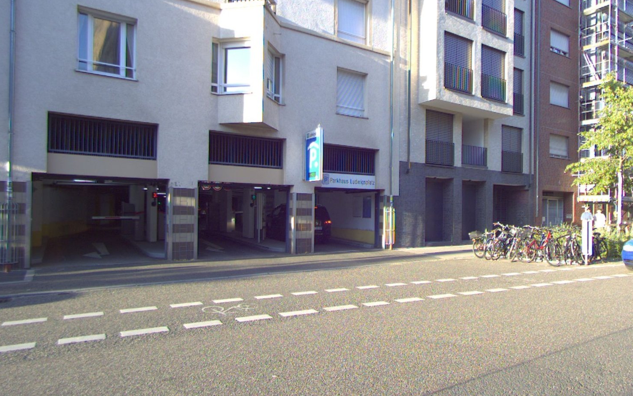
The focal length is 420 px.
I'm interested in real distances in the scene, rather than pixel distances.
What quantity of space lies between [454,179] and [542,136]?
734 cm

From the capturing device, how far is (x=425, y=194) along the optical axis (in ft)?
60.8

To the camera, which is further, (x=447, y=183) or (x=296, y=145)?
(x=447, y=183)

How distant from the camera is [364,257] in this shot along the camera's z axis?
43.9 feet

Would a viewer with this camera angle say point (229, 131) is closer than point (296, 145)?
Yes

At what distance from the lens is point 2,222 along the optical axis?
10.4 m

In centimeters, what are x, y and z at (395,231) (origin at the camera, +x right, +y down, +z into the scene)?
(315, 129, 1676)

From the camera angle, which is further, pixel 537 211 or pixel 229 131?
pixel 537 211

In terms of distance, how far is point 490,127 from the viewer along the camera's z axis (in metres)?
19.8

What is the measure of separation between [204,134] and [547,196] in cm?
1875

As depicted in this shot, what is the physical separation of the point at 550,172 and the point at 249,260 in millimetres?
18094

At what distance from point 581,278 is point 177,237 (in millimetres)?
10443

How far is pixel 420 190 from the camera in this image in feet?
57.4

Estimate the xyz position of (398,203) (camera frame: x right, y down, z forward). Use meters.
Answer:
(3.32, 0.21, 16.83)

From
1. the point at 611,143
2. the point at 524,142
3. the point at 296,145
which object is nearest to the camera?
the point at 296,145

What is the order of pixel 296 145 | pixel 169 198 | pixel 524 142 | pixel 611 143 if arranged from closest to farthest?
1. pixel 169 198
2. pixel 296 145
3. pixel 611 143
4. pixel 524 142

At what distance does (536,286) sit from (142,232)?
16.3 metres

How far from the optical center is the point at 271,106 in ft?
45.5

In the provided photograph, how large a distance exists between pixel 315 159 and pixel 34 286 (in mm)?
7993

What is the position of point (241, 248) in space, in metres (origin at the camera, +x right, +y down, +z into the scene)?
(-2.63, 1.71, 15.18)

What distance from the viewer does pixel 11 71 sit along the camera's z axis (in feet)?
35.0

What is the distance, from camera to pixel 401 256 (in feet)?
45.0

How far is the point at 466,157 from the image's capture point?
67.4 feet
